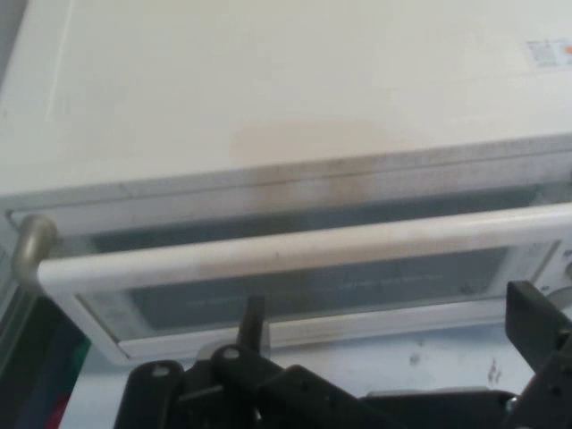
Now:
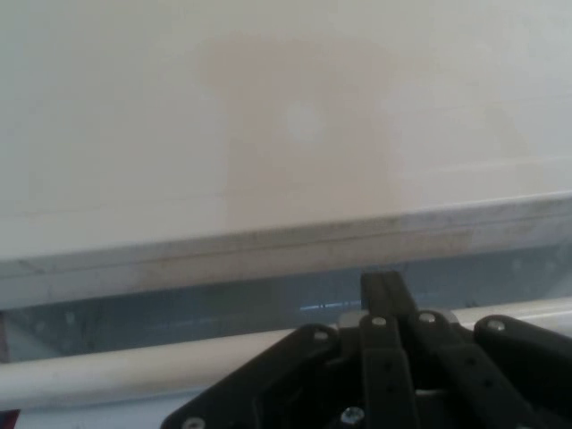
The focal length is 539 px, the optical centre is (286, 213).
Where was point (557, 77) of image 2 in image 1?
[497, 66]
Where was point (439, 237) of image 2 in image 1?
[411, 176]
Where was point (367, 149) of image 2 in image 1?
[359, 114]
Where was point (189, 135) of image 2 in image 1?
[234, 107]
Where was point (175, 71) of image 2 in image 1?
[224, 68]
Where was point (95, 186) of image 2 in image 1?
[169, 139]
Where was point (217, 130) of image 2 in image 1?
[253, 103]
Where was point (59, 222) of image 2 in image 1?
[146, 161]
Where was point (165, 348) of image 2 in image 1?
[217, 243]
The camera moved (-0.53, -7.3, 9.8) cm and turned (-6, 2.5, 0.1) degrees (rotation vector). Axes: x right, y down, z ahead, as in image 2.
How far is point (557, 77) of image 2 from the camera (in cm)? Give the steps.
Match in image 1: (497, 66)
Lens distortion: small
Without the rotation = (497, 66) rotated by (6, -2.5, -0.1) degrees = (477, 6)
Shift in x = 477 - 557 = -80 px
Pixels from centre = 477 - 286 = 191 px
Depth = (focal length * move right - pixels from centre * move ahead) / shift = (539 * (-0.53) - 191 * 9.8) / (-80) = (-285.67 - 1871.8) / (-80) = -2157.47 / (-80) = 27.0 cm
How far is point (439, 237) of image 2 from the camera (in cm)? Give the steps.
Match in image 1: (411, 176)
Lens distortion: small
Without the rotation = (411, 176) rotated by (6, -2.5, -0.1) degrees = (388, 119)
Shift in y = 119 - 237 = -118 px
Pixels from centre = 119 - 213 = -94 px
Depth = (focal length * move down - pixels from centre * move ahead) / shift = (539 * (-7.3) - (-94) * 9.8) / (-118) = (-3934.7 - (-921.2)) / (-118) = -3013.5 / (-118) = 25.5 cm
